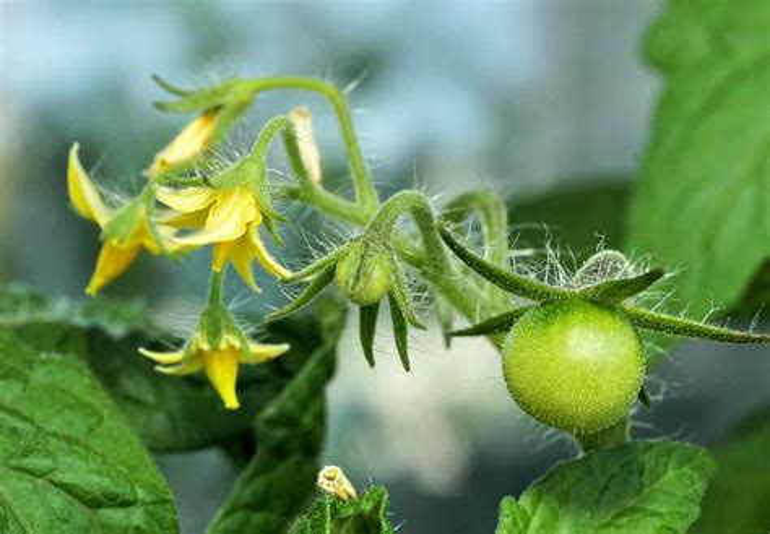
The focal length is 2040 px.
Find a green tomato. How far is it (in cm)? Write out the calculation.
Pixel: (574, 364)
Edge pixels: (504, 348), (642, 380)
Size in the image = √((642 − 504)² + (380 − 348)²) = 142 px
Actual size ≈ 1.5 cm
Distance = focal length × actual size / size in the image = 2040 × 1.5 / 142 = 21.5 cm
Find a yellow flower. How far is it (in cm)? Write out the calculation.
Pixel: (112, 226)
Edge pixels: (70, 150), (132, 260)
Size in the image = √((132 − 70)² + (260 − 150)²) = 126 px
Actual size ≈ 1.5 cm
Distance = focal length × actual size / size in the image = 2040 × 1.5 / 126 = 24.3 cm
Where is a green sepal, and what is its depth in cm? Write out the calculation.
Pixel: (502, 273)
Edge pixels: (439, 232), (567, 297)
Size in the image = √((567 − 439)² + (297 − 232)²) = 144 px
Actual size ≈ 1.5 cm
Distance = focal length × actual size / size in the image = 2040 × 1.5 / 144 = 21.2 cm
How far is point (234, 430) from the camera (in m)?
0.29
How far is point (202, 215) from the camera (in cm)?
23.3
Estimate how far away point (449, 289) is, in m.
0.25
